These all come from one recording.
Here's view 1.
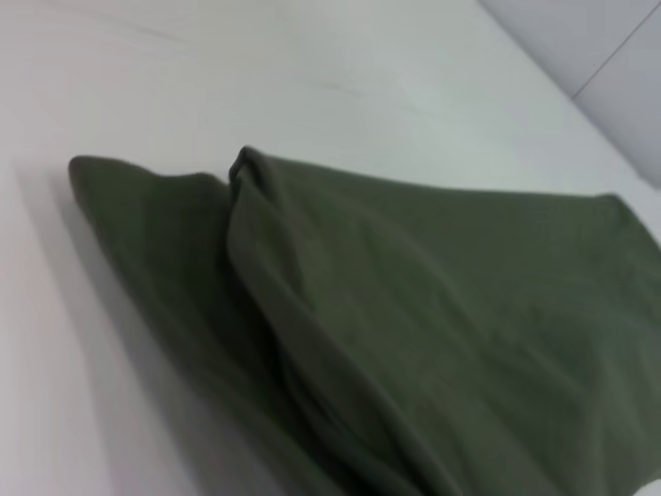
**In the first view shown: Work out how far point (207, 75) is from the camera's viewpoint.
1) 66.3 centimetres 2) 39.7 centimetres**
2

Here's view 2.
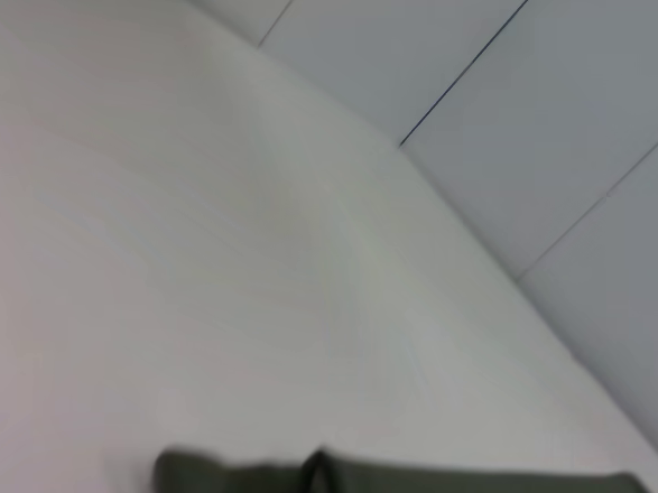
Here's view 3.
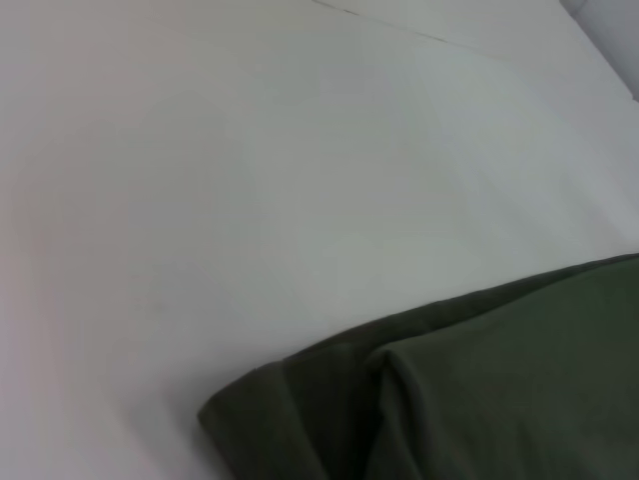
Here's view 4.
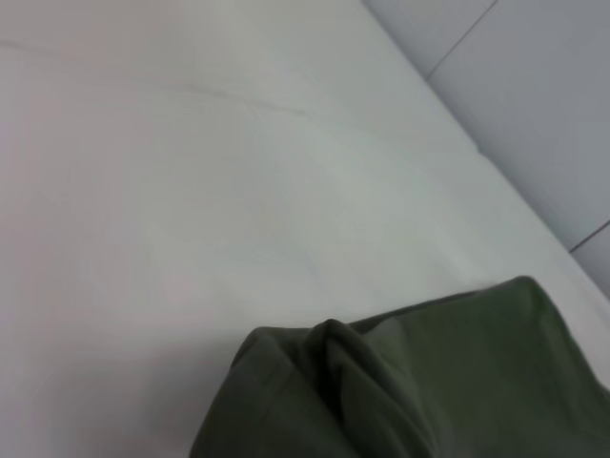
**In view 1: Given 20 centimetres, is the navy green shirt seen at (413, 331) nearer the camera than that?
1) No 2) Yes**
1

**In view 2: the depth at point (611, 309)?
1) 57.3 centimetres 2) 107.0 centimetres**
2

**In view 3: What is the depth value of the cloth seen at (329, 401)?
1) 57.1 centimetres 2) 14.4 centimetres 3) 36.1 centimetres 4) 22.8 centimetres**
4

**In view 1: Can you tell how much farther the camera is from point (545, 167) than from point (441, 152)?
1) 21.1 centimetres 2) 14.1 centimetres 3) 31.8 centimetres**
2

